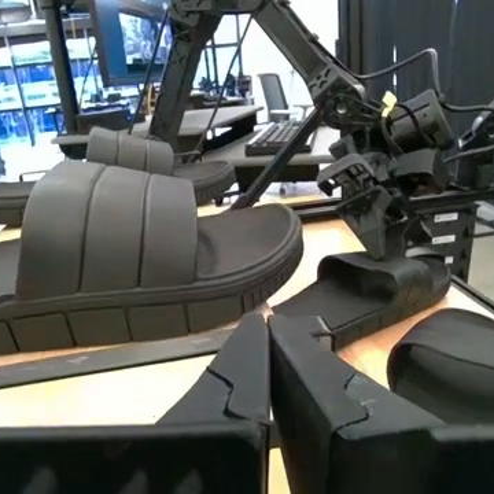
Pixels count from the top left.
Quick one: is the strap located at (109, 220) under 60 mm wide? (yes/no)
No

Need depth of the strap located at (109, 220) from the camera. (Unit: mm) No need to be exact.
207

